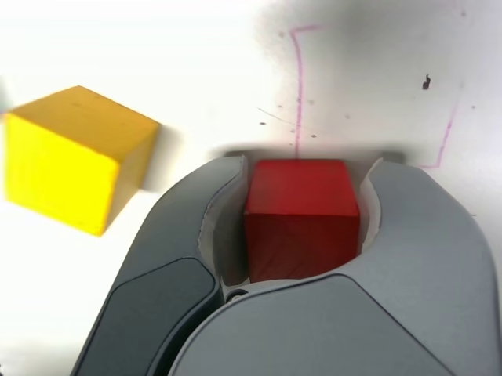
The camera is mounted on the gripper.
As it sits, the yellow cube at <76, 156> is 4 cm tall.
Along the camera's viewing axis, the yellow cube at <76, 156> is 11 cm out.
